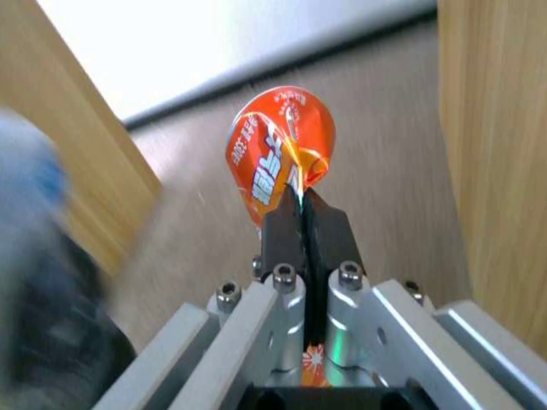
front-most of pixel (179, 38), the crushed orange can near (279, 147): crushed orange can near (279, 147)
front-most of pixel (293, 202), pixel (190, 74): pixel (293, 202)
front-most of pixel (209, 65), pixel (190, 264): pixel (190, 264)
front-most of pixel (149, 280), pixel (293, 233): pixel (293, 233)
the crushed orange can near (279, 147) distance from pixel (209, 65) (centimeters): 75.7
Euclidean pixel (190, 74)–pixel (190, 264) (centimeters): 52.6
